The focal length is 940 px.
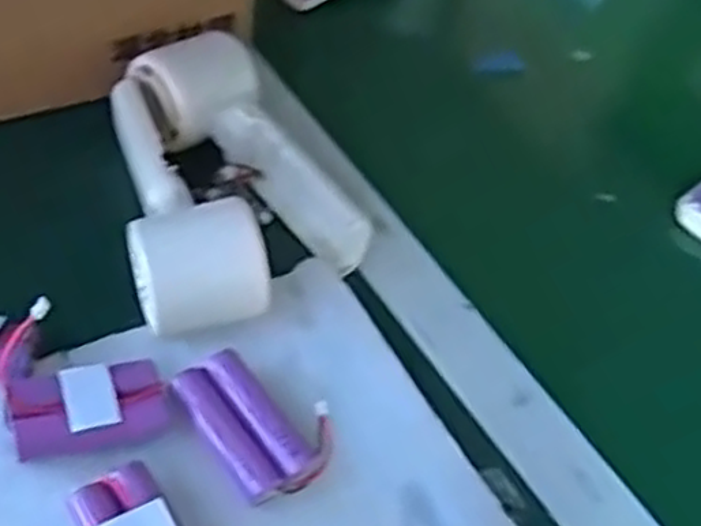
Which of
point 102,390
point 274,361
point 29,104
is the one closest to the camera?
point 102,390

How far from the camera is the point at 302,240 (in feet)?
1.655

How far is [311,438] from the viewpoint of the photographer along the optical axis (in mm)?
408

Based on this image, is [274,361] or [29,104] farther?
[29,104]

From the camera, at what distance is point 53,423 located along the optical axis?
0.376m

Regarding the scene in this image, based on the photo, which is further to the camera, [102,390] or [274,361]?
[274,361]

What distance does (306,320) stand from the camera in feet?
1.478

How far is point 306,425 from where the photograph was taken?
16.20 inches

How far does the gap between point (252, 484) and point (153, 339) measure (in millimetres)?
90

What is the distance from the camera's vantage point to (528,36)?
2.948 ft

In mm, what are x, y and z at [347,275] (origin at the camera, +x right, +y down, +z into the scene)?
(-2, 7, 494)

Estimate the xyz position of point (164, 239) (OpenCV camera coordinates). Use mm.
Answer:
(-86, -11, 427)

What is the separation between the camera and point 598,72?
87.7cm

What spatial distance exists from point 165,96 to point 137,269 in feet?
0.404

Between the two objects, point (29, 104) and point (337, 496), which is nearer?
point (337, 496)

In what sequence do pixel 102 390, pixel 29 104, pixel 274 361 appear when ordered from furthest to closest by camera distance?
pixel 29 104 → pixel 274 361 → pixel 102 390

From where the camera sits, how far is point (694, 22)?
2.661 ft

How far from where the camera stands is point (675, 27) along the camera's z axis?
0.823 m

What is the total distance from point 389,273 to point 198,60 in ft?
0.523

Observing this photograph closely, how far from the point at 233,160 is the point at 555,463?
22.9 cm

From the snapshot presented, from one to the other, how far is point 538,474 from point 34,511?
22.2 cm

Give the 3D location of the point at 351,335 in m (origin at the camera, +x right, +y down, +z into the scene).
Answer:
(0.000, 0.035, 0.447)

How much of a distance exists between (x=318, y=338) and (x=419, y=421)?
6.0 cm
